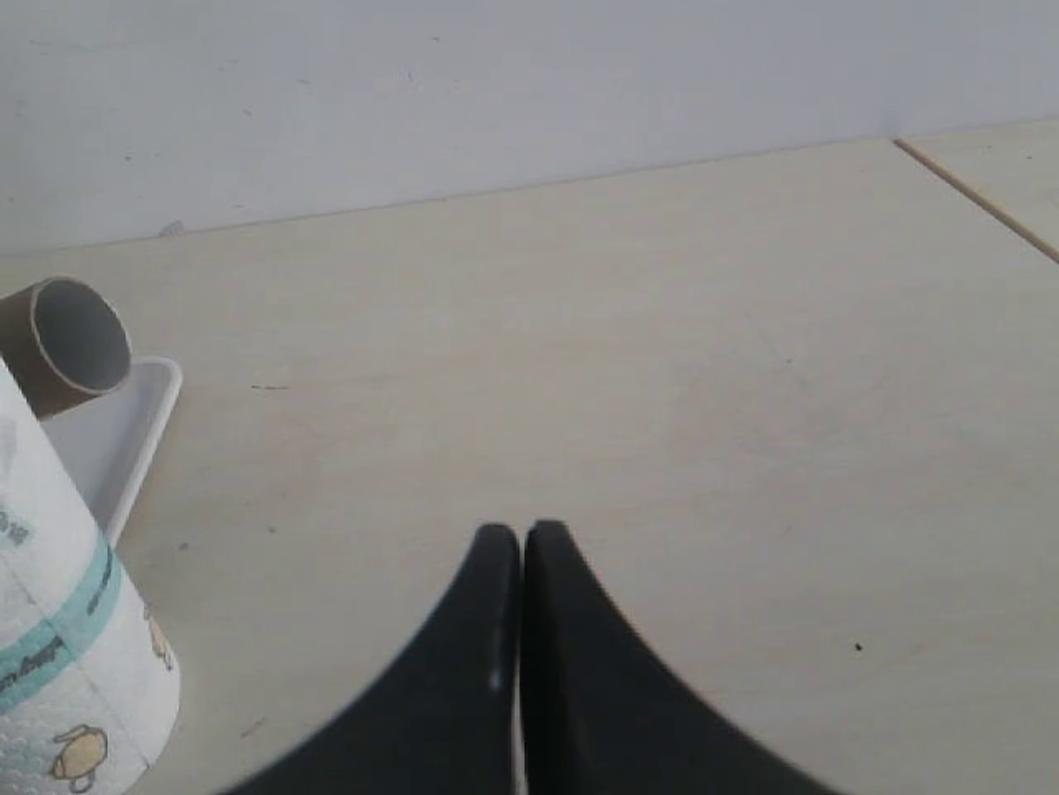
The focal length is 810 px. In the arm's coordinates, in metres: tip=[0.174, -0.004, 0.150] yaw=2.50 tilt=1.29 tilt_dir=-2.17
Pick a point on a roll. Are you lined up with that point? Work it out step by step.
Roll: pixel (68, 663)
Where the gripper would land if it went straight down: below the picture
Error right in the picture ≈ -0.157 m
Error up in the picture ≈ 0.071 m
Picture right, in the arm's axes = (cos(yaw), sin(yaw)) = (cos(2.50), sin(2.50)) = (-0.801, 0.598)
Picture up, in the arm's axes = (-sin(yaw), cos(yaw)) = (-0.598, -0.801)
Move = error right · picture right + error up · picture up = -0.157 · (-0.801, 0.598) + 0.071 · (-0.598, -0.801) = (0.083, -0.151) m
Goal = tip + move = (0.174, -0.004) + (0.083, -0.151) = (0.257, -0.155) m
Length of the move = √(0.083² + (-0.151)²) = 0.172 m
Lined up (within 0.02 m)? 0.172 ≥ 0.02, so no
